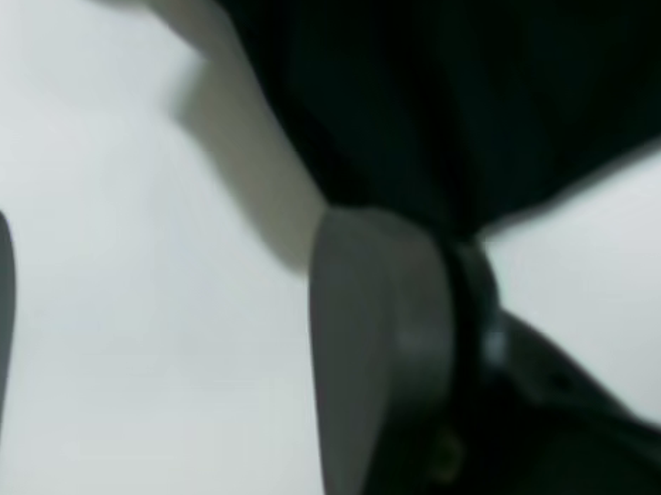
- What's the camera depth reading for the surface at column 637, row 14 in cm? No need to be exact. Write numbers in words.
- twenty-eight centimetres
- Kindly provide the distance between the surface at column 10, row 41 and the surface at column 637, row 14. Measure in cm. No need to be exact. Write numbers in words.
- twenty-one centimetres
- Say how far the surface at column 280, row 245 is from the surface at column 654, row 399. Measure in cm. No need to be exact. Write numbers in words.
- thirteen centimetres
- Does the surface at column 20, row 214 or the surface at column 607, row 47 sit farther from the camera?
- the surface at column 607, row 47
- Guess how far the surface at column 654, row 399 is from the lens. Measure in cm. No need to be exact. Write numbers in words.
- twenty-six centimetres
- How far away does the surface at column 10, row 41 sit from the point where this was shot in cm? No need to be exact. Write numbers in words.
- twenty-five centimetres
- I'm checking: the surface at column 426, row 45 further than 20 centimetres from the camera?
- yep
